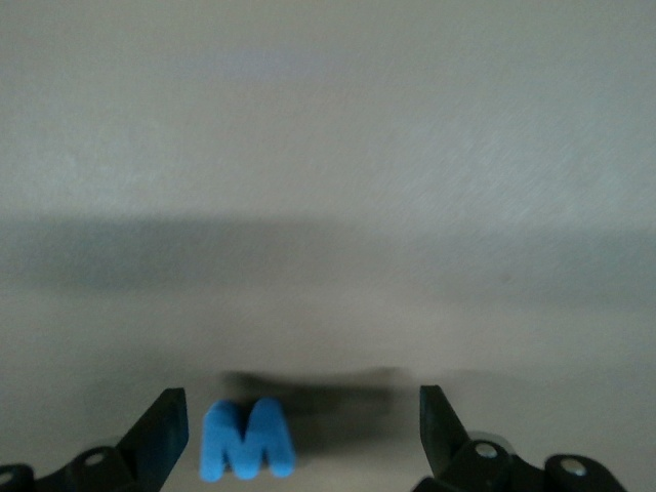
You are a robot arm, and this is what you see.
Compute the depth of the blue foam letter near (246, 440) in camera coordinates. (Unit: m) That's 0.164m.
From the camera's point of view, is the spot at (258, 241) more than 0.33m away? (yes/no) No
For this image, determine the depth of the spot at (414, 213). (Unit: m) Looks like 0.163m.
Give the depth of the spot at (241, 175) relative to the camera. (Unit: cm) About 16.5cm.
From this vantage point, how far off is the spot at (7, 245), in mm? The camera is 171mm from the spot at (7, 245).
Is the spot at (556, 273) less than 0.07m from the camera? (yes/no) No
